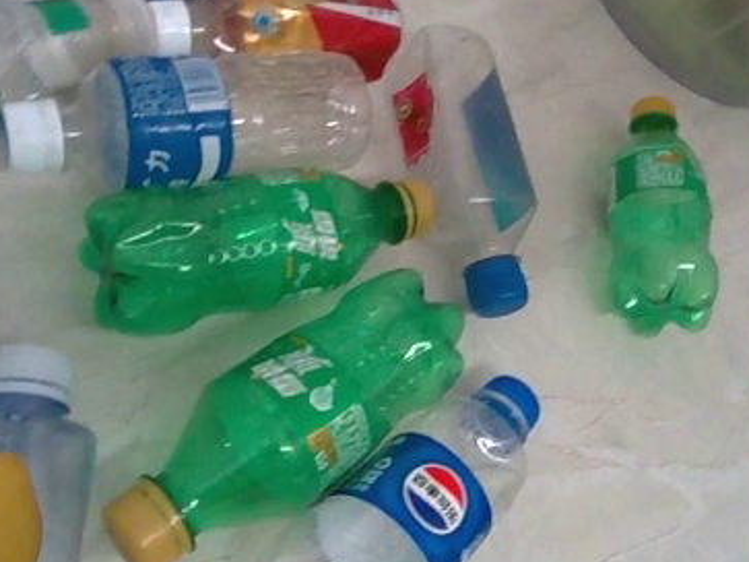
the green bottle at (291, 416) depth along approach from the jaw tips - 16cm
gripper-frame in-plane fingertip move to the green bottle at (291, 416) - left: 5cm / down: 13cm
